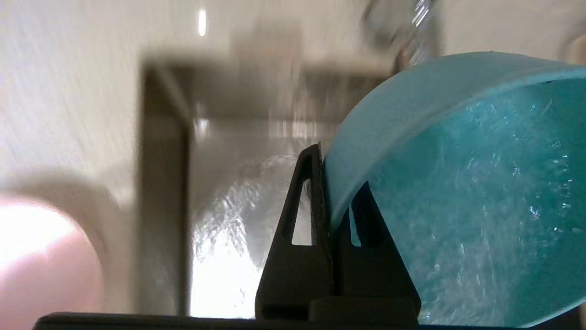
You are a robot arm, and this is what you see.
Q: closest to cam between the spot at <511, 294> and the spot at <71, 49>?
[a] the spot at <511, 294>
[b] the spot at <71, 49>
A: [a] the spot at <511, 294>
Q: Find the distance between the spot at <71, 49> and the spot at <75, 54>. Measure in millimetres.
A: 5 millimetres
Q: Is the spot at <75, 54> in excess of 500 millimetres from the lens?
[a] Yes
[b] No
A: [b] No
